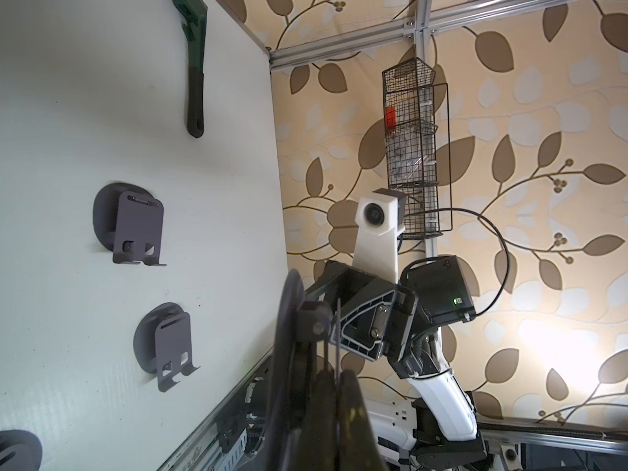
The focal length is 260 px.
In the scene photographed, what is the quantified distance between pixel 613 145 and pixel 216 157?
0.892 metres

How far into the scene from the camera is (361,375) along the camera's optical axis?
82.5 centimetres

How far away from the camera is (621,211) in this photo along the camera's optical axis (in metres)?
0.561

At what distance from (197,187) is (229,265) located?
151mm

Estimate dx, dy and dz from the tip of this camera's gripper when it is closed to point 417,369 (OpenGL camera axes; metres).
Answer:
(0.134, -0.121, -0.253)

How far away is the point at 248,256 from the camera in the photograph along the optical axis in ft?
1.942

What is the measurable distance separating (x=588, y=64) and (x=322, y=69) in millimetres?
661

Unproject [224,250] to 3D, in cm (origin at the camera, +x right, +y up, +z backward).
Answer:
(-16.7, -2.6, -52.1)

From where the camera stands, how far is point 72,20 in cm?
30.9

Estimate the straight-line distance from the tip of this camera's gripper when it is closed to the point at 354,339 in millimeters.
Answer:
138

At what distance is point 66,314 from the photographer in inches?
11.53

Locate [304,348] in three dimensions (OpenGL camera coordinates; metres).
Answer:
(-0.003, -0.044, -0.111)

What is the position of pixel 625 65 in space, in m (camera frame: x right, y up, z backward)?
(0.717, 0.367, -0.537)

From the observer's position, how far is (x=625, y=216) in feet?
1.835

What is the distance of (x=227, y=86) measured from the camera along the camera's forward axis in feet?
1.824

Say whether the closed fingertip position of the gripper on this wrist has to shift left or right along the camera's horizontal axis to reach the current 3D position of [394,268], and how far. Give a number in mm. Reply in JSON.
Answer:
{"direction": "right", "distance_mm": 72}

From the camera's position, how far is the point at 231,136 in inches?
21.94

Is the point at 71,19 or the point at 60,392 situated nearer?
the point at 60,392

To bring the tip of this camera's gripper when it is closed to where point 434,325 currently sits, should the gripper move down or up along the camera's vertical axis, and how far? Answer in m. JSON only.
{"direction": "down", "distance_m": 0.056}

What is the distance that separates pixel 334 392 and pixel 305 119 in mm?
813

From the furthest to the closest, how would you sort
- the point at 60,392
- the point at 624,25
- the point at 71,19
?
the point at 624,25 > the point at 71,19 > the point at 60,392

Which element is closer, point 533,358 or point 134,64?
point 134,64

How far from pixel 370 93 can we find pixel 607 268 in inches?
29.01

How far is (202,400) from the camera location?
1.480 ft

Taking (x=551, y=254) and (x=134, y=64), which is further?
(x=551, y=254)

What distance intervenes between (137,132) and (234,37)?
35.6 centimetres

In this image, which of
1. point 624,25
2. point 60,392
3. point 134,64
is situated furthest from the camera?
point 624,25
